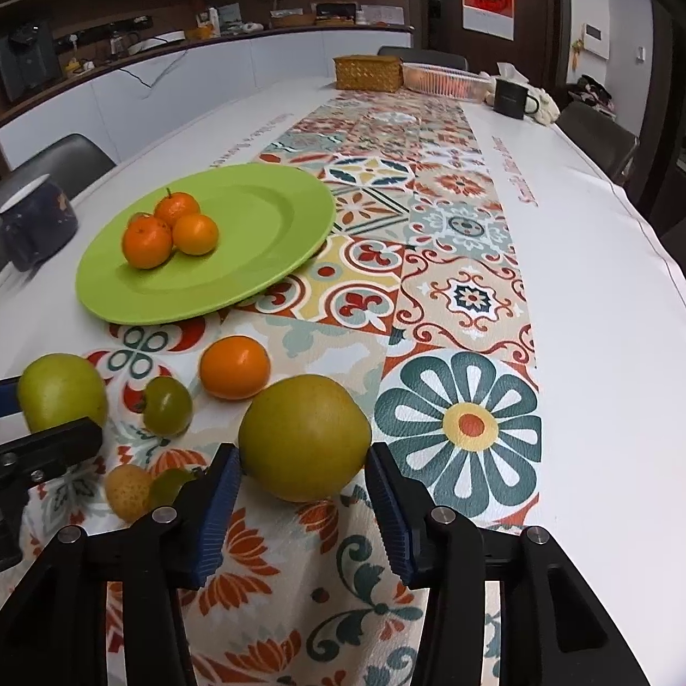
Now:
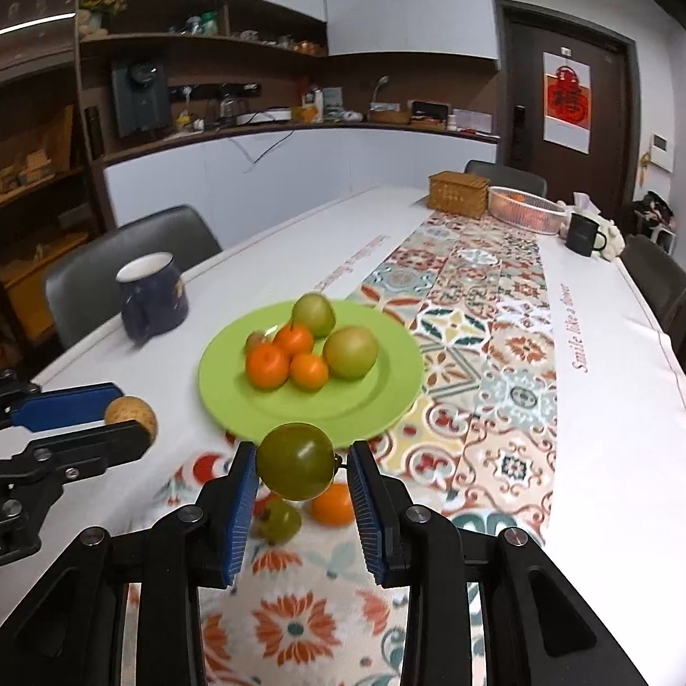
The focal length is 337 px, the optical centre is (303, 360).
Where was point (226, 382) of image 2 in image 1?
[108, 275]
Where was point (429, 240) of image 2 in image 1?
[337, 110]
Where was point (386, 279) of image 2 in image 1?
[288, 144]
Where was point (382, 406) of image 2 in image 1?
[286, 251]
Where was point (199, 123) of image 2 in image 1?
[88, 64]
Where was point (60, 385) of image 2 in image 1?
out of view
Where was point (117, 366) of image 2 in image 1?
[13, 304]
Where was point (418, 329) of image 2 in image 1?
[327, 177]
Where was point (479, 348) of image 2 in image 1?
[403, 185]
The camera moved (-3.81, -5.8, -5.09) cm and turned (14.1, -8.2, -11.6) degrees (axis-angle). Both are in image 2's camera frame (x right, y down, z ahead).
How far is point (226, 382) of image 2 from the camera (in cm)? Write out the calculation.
In image 1: (108, 275)
Lens distortion: too large to triangulate
Estimated depth ≈ 31.6 cm
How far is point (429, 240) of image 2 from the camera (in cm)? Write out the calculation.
In image 1: (337, 110)
Lens distortion: too large to triangulate
Estimated depth ≈ 63.0 cm
